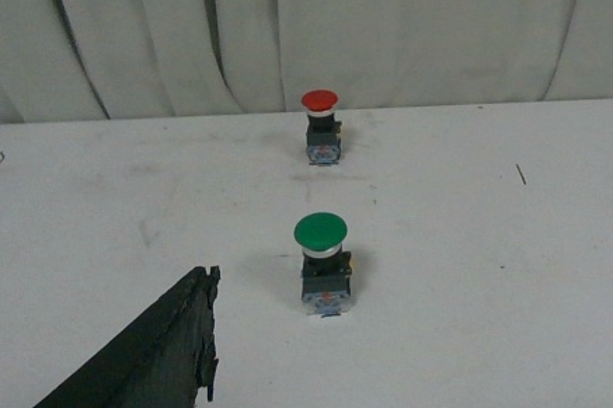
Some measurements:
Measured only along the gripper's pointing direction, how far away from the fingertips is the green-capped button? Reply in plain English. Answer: Estimated 244 millimeters.
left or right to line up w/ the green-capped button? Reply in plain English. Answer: The answer is left.
